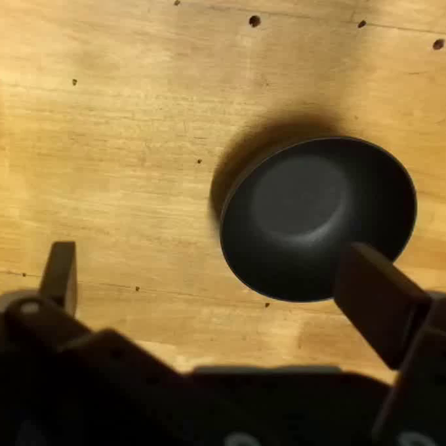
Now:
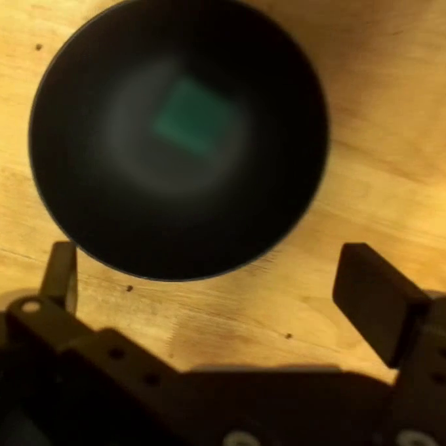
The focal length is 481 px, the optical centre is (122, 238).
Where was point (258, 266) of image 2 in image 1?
hidden
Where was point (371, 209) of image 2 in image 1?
[435, 228]
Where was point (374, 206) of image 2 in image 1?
[437, 226]
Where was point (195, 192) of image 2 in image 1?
[313, 236]
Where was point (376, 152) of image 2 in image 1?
[435, 193]
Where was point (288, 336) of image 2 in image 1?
hidden
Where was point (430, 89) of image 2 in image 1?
out of view
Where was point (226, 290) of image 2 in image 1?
hidden
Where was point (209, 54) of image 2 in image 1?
[318, 151]
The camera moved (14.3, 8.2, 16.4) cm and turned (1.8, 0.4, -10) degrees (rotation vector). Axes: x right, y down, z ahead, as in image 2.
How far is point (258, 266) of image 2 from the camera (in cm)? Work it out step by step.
Same point in image 1: hidden, so can't triangulate
Depth ≈ 36.6 cm
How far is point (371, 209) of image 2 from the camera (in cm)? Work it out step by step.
Same point in image 1: (435, 228)
Lens distortion: small
Corrected for the turn = (435, 228) rotated by (-1.8, -0.4, 10) degrees = (426, 297)
Parallax in y = 297 - 209 = 88 px
Pixels from centre = 297 - 238 = 59 px
Depth = (focal length * move down - pixels from centre * move ahead) / parallax = (481 * 8.2 - 59 * 16.4) / 88 = (3944.2 - 967.6) / 88 = 2976.6 / 88 = 33.8 cm
